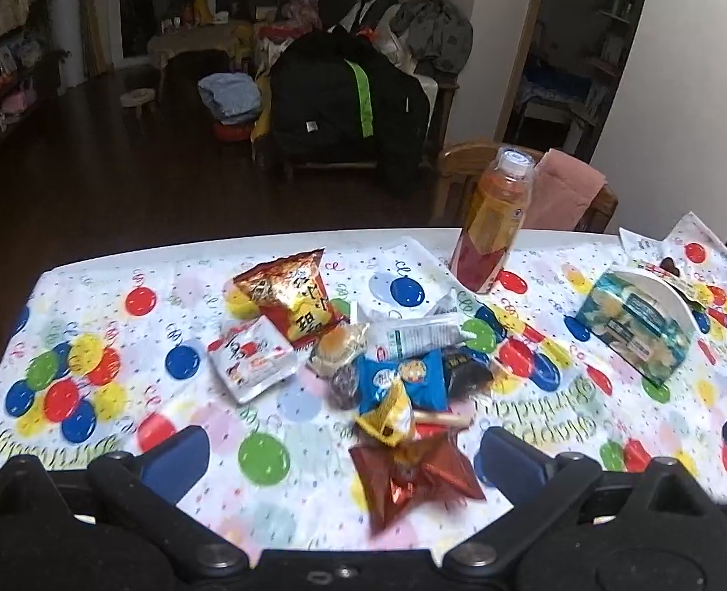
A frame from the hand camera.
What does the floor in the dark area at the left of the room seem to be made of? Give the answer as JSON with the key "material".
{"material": "wood"}
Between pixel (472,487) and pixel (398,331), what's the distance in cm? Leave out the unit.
17.8
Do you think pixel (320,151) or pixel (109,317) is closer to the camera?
pixel (109,317)
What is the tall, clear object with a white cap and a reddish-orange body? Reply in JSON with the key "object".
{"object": "bottle"}
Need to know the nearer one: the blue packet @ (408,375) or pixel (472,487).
pixel (472,487)
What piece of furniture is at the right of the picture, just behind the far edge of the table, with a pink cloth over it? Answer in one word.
Chair
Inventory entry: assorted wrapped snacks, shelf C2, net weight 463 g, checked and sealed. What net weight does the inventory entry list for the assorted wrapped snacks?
463 g
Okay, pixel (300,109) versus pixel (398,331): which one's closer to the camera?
pixel (398,331)
